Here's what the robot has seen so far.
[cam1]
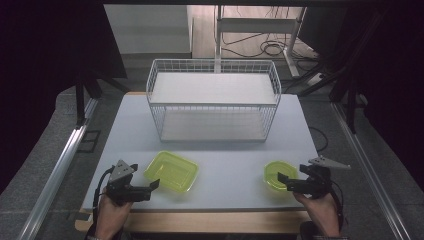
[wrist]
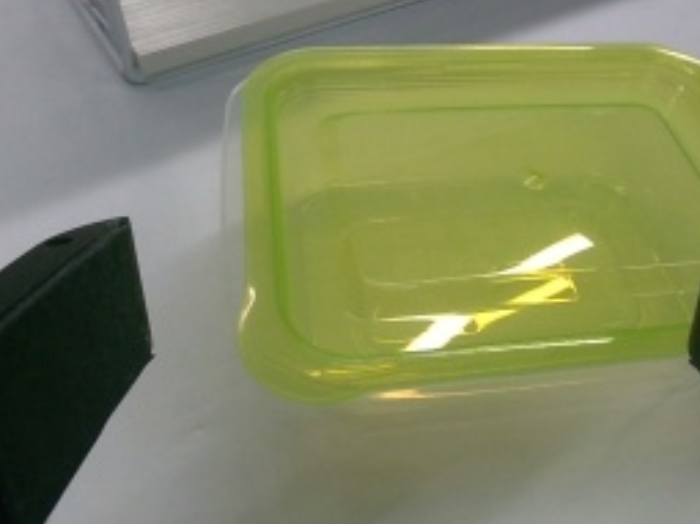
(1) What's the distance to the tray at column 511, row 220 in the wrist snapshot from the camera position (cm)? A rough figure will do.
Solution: 21
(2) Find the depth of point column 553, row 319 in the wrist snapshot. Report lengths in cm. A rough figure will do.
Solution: 18
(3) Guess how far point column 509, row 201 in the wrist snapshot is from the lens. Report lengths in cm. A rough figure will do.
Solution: 21
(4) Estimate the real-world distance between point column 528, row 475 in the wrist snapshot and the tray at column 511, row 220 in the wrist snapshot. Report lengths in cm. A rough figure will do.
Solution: 9
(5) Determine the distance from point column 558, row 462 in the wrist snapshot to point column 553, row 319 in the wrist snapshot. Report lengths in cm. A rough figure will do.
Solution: 4
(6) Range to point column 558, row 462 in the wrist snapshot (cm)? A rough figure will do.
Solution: 16
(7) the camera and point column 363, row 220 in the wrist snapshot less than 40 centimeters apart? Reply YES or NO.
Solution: YES
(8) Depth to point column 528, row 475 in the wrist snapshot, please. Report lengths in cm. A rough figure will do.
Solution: 16
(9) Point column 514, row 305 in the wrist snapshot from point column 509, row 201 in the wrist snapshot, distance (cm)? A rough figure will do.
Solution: 4
